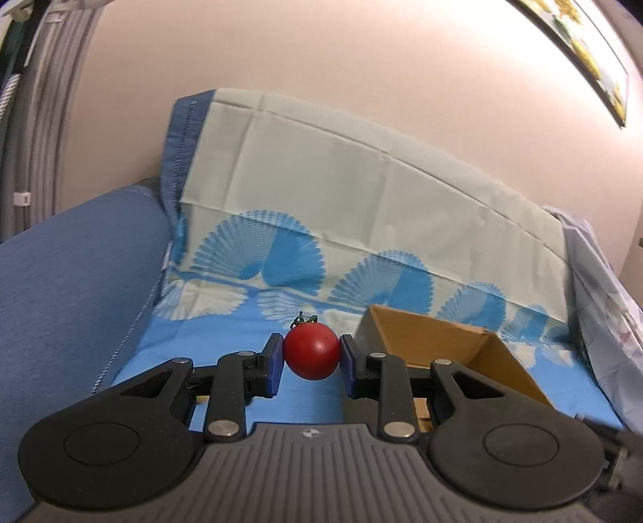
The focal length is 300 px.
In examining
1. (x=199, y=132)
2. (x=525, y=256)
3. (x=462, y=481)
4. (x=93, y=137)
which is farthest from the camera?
(x=525, y=256)

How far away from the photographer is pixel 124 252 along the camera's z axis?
13.88 inches

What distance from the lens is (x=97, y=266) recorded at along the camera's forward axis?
286 mm

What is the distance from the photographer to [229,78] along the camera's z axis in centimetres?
62.9

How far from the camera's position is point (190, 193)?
54.5 cm

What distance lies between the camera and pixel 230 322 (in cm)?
51.6

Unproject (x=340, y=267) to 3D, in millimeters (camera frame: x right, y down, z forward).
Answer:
(58, -4, 636)

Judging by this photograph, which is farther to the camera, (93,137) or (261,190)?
(93,137)

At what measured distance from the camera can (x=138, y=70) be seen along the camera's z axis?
571 millimetres

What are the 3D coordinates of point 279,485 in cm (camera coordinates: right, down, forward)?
(-0.6, 3.9, 4.4)

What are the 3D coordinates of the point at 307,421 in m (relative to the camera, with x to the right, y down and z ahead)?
(-0.008, 0.209, 0.376)

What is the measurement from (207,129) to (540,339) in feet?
4.087

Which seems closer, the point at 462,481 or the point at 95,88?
the point at 462,481

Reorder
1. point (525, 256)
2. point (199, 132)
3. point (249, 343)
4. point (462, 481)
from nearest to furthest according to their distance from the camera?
point (462, 481)
point (249, 343)
point (199, 132)
point (525, 256)

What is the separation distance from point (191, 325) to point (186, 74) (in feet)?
2.055

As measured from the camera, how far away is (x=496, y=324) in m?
0.782

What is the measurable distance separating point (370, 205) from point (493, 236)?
38.7 cm

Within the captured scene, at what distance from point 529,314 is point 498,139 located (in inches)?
23.18

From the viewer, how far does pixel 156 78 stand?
1.946ft

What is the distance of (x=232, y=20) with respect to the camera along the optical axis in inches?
22.06

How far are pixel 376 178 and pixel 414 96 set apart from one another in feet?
1.095

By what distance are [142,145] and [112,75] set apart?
250 millimetres

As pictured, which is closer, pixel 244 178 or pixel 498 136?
pixel 244 178
